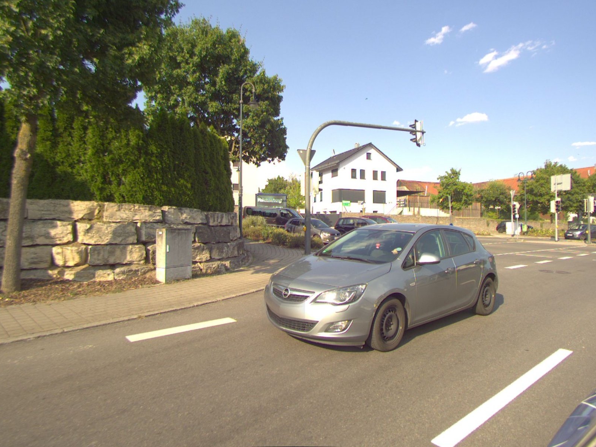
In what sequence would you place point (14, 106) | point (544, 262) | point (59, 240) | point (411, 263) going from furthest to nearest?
point (544, 262) > point (59, 240) > point (14, 106) > point (411, 263)

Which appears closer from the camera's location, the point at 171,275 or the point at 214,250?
the point at 171,275

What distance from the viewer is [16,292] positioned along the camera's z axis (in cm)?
665

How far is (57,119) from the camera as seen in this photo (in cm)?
885

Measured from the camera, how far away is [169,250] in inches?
328

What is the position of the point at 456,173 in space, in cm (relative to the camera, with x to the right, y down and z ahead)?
(1706, -519, 3982)

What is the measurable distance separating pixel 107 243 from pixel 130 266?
710mm

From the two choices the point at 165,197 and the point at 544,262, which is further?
the point at 544,262

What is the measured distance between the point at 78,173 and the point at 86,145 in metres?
0.71

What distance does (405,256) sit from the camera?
4677mm

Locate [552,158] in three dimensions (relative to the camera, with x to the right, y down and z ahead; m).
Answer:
(29.67, -7.32, 43.08)

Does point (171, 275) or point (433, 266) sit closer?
point (433, 266)

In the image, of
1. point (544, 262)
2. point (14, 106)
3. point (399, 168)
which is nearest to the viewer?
point (14, 106)

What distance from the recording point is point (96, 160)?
29.1ft

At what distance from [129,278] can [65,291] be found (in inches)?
54.8

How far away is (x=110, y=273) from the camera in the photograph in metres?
8.04

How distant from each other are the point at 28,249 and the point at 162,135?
4.06 metres

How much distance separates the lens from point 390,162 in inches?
2181

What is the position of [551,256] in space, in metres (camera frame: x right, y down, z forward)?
(11.17, 1.40, 16.37)

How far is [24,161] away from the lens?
8.33 metres

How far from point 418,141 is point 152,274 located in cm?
1572

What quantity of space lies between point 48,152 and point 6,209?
1.87 metres

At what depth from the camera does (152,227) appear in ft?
29.6
